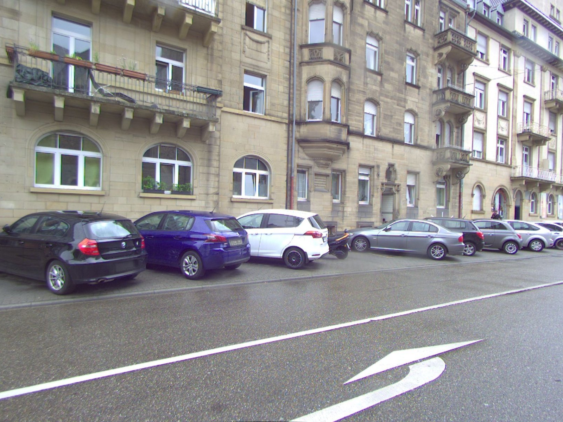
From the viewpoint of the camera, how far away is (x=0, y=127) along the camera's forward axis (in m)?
10.2

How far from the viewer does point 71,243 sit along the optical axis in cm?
604

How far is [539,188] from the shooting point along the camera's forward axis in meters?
32.9

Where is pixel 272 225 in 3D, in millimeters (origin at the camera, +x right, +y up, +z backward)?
(-266, -398, -9797)

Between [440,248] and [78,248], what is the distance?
11.9 m

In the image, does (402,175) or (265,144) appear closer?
(265,144)

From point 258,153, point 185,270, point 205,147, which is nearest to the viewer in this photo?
point 185,270

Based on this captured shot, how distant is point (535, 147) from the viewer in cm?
3234

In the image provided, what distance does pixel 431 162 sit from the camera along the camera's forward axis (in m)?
23.2

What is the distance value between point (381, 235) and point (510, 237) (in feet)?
24.2

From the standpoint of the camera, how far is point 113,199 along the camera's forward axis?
39.4ft

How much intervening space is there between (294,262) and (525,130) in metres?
28.8

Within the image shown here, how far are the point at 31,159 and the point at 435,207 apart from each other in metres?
22.5

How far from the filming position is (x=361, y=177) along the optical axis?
2093 cm

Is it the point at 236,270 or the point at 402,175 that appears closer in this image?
the point at 236,270

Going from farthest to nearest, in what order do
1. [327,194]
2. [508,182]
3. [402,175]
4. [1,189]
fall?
[508,182], [402,175], [327,194], [1,189]

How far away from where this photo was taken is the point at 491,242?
16.9 meters

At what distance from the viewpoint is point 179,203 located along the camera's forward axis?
13.4m

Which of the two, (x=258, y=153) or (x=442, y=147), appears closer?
(x=258, y=153)

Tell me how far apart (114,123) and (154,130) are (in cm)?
135

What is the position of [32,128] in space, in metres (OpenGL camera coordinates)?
(-7.88, 2.50, -10.64)

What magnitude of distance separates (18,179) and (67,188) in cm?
133

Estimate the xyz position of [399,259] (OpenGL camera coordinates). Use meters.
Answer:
(3.96, -1.58, -11.87)
